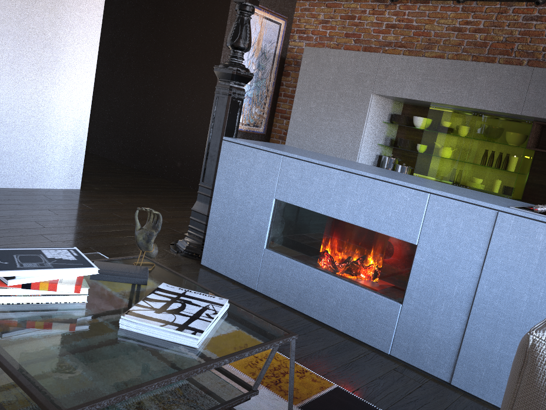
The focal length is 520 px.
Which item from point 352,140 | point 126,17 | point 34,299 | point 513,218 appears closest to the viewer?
point 34,299

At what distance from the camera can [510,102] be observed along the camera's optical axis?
433cm

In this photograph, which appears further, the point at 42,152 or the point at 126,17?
the point at 126,17

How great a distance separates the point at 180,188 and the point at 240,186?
308 cm

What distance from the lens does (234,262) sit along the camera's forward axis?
3160 millimetres

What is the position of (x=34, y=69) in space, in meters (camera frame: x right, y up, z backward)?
(-1.98, 1.12, -4.34)

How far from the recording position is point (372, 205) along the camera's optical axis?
8.43 feet

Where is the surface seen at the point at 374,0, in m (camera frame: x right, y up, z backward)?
(1.14, 2.29, -5.89)

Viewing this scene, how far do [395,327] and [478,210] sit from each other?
686 millimetres

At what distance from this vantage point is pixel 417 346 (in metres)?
2.43

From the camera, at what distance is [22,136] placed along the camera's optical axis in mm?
4404

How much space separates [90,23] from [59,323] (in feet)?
12.9

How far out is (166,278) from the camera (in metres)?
1.81

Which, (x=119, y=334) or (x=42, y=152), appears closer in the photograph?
(x=119, y=334)

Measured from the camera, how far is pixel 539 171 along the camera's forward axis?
4833 millimetres

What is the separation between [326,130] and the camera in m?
5.47

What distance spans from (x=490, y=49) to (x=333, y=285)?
3563mm

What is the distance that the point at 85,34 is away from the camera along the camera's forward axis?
4.60 meters

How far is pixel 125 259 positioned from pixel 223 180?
4.46 ft

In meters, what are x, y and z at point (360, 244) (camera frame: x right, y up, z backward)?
(0.44, -0.20, -2.64)

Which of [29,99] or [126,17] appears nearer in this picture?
[29,99]

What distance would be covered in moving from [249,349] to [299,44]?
570 cm

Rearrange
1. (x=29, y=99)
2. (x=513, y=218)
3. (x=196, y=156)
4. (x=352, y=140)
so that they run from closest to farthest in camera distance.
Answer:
1. (x=513, y=218)
2. (x=29, y=99)
3. (x=352, y=140)
4. (x=196, y=156)
